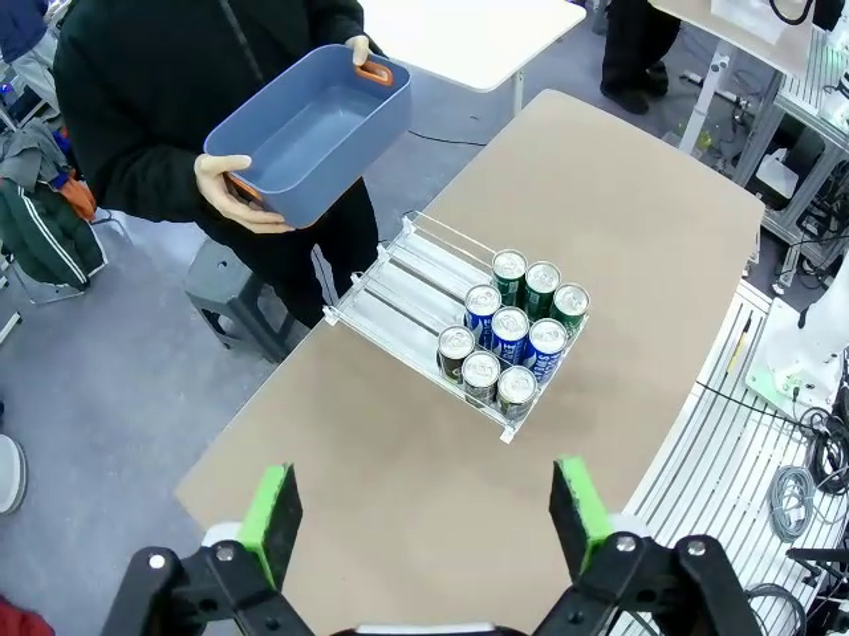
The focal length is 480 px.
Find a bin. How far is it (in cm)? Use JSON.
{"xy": [312, 130], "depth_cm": 69.1}
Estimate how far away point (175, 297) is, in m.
1.97
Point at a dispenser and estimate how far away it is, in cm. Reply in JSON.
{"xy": [395, 281], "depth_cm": 84.8}
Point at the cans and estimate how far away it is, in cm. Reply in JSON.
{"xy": [511, 349], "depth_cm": 65.6}
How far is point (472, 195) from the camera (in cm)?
91.8
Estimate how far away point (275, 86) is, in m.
0.62
